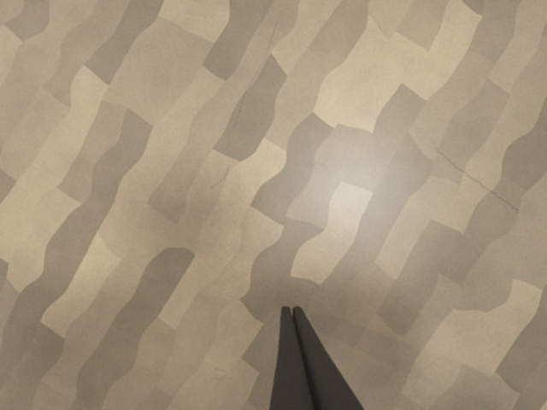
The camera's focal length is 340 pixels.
Please report the distance between the lens and the surface at (243, 5). I need it in inches. Tell me briefly.

Relative to the camera, the surface at (243, 5) sits at a depth of 6.2 inches.

What's the z-distance of the surface at (91, 134) from the camera in inches? Tell me briefly.

Looking through the camera, the surface at (91, 134) is about 6.2 inches away.

At what distance from the camera does the surface at (322, 69) appear in inches? Tell me briefly.

The surface at (322, 69) lies at roughly 6.1 inches from the camera.

Depth to the surface at (133, 156), please. I need it in inches. Tell me briefly.

From the lens, the surface at (133, 156) is about 6.2 inches away.

What depth does the camera see the surface at (71, 6) at in inches? Tell me briefly.

The estimated depth of the surface at (71, 6) from the camera is 6.3 inches.

What's the camera depth reading for the surface at (293, 148) in inches? Tell me briefly.

The surface at (293, 148) appears at a camera distance of 6.1 inches.

does the surface at (98, 348) exceed 3.7 inches in distance from the camera
Yes or no?

yes

